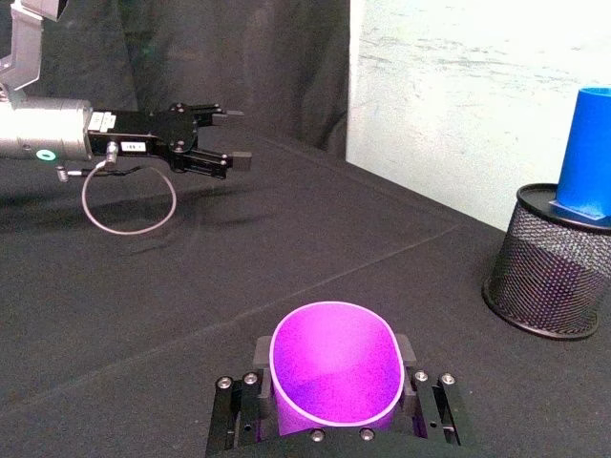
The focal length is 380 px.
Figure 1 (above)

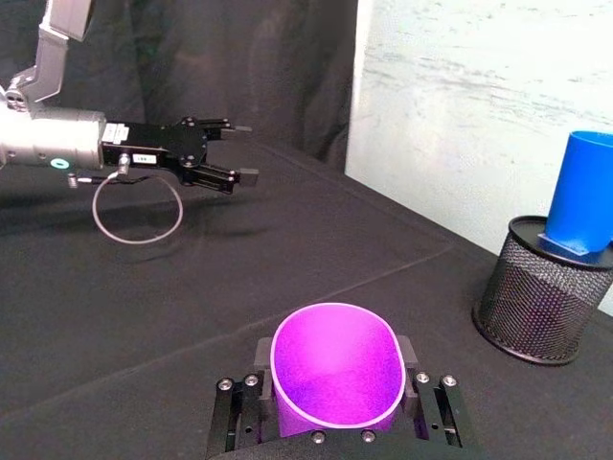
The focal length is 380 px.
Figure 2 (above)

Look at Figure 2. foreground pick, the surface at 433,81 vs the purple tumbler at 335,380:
The purple tumbler at 335,380
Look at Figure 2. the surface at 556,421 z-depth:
263 mm
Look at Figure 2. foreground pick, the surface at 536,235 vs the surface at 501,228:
The surface at 536,235
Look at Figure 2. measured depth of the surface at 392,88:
918 mm
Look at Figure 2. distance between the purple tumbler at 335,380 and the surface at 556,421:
198 mm
